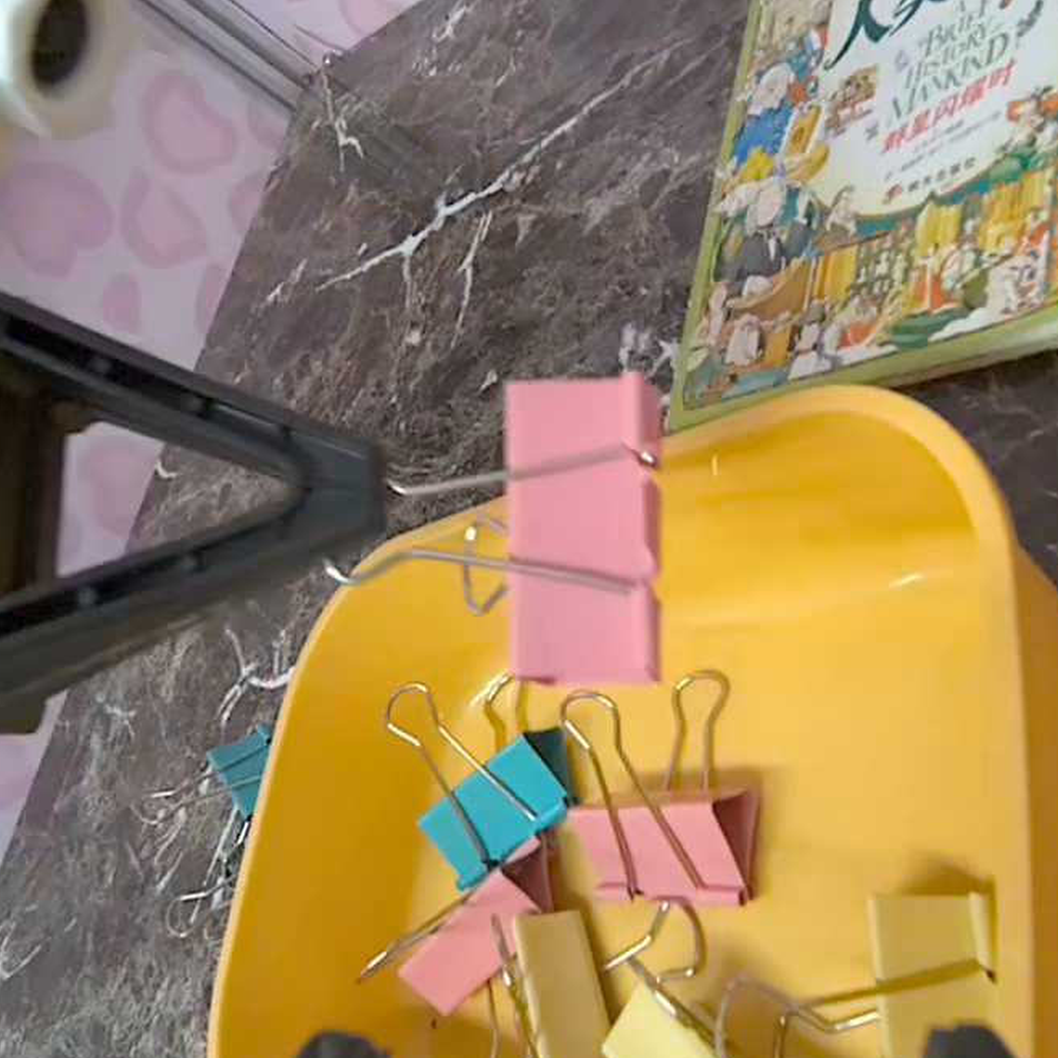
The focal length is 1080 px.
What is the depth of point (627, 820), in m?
0.286
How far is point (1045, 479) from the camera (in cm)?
26.3
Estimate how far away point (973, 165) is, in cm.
30.6
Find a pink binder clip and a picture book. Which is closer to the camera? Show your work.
Pink binder clip: at (582, 530), depth ≈ 19.6 cm
Picture book: at (989, 63), depth ≈ 31.9 cm
Comparison: 19.6 < 31.9
Closer: pink binder clip
